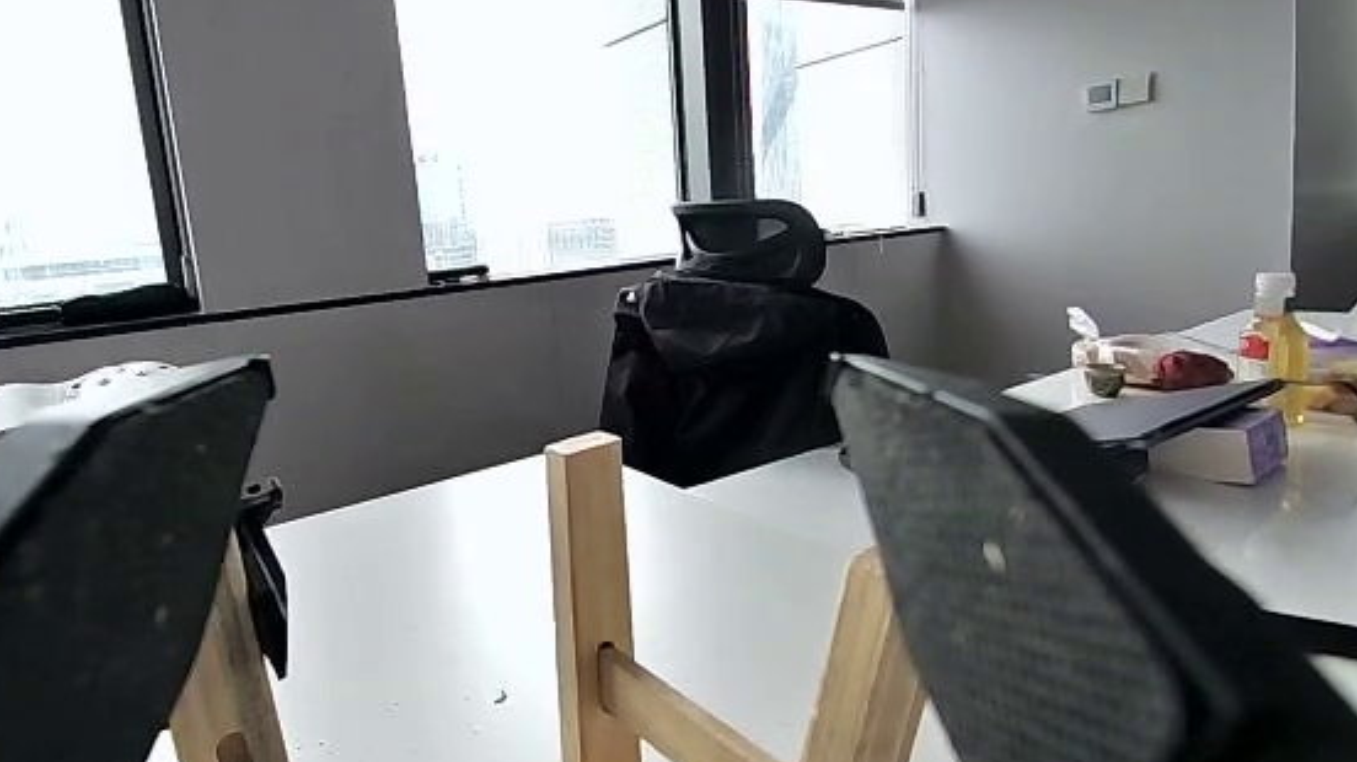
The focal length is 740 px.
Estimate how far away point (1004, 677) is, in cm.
6.7
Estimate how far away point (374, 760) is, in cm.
49.2
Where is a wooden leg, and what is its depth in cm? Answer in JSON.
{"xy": [871, 694], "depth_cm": 17.0}
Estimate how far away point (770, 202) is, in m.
1.117
